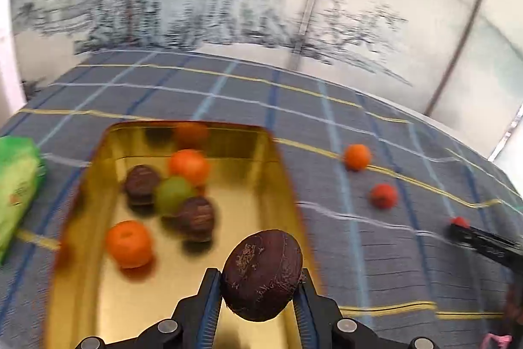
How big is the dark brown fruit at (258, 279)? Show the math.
Actual size ≈ 4.0 cm
Edge pixels: (243, 318), (279, 230)
Size in the image = sqrt((279 - 243)^2 + (318 - 230)^2) = 95 px
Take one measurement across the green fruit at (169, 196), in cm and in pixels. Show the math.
Actual size ≈ 3.7 cm
Edge pixels: (156, 211), (186, 180)
Size in the image = sqrt((186 - 156)^2 + (211 - 180)^2) = 43 px
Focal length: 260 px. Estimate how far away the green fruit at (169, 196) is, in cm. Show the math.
Depth = focal length * actual size / size in the image = 260 * 3.7 / 43 = 22.4 cm
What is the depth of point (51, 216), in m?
0.202
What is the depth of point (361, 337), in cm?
6.8
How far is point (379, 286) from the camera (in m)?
0.226
